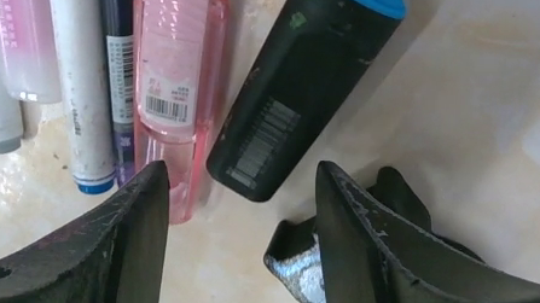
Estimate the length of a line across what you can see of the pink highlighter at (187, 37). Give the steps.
Real span ≈ 2.5 cm
Edges: (137, 37), (225, 37)
Span in the image = 225 − 137 = 88 px
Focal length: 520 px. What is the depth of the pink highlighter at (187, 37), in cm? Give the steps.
Depth = focal length × real span / span in the image = 520 × 2.5 / 88 = 14.8 cm
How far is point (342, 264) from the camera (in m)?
0.107
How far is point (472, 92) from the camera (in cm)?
14.0
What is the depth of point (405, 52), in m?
0.141
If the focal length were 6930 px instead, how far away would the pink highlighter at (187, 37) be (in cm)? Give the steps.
Depth = focal length × real span / span in the image = 6930 × 2.5 / 88 = 196.9 cm
